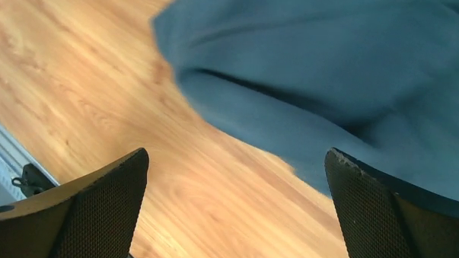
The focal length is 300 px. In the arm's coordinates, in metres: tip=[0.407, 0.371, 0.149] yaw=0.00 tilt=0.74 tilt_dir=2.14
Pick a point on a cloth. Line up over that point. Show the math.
Cloth: at (323, 41)
Spot straight below the gripper: (271, 126)
Error right in the picture ≈ 0.028 m
Error up in the picture ≈ 0.054 m
Picture right, in the arm's axes = (cos(yaw), sin(yaw)) = (cos(0.00), sin(0.00)) = (1.000, 0.000)
Picture up, in the arm's axes = (-sin(yaw), cos(yaw)) = (0.000, 1.000)
Move = error right * picture right + error up * picture up = 0.028 * (1.000, 0.000) + 0.054 * (0.000, 1.000) = (0.028, 0.054) m
Target = tip + move = (0.407, 0.371) + (0.028, 0.054) = (0.435, 0.425) m
Length of the move = sqrt(0.028^2 + 0.054^2) = 0.061 m
Lined up already (within 0.02 m)? 0.061 >= 0.02, so no
